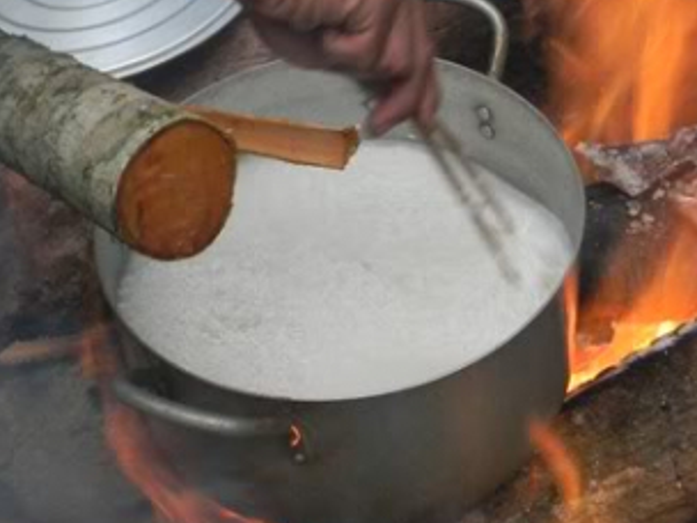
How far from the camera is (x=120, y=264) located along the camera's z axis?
2.20 metres

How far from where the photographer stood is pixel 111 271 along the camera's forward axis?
7.00ft

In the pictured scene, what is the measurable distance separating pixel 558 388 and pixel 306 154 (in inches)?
24.7

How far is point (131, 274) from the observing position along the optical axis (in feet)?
7.57

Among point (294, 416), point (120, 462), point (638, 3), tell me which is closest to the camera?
point (294, 416)

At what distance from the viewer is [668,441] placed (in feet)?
7.57

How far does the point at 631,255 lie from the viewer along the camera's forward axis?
2777 millimetres

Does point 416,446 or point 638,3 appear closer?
point 416,446

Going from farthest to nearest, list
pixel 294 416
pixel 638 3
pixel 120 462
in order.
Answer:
pixel 638 3, pixel 120 462, pixel 294 416

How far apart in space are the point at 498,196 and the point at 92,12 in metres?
0.96

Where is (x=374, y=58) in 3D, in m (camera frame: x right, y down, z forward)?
(0.04, -0.31, 1.98)

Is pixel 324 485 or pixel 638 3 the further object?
pixel 638 3

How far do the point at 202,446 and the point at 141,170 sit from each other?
1.74 ft

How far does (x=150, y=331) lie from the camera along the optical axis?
217 cm

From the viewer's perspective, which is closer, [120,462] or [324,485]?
[324,485]

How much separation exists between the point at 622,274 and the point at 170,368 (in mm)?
1184

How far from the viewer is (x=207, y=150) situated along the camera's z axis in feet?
5.41

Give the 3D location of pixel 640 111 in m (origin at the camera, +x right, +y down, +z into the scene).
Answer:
(0.73, -0.37, 3.22)

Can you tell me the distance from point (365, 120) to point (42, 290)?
0.85 metres

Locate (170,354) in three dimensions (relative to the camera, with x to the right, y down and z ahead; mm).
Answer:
(-264, 136, 1982)

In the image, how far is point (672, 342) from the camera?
2.42 metres

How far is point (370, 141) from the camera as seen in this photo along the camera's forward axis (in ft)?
8.41

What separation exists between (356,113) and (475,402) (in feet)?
2.53
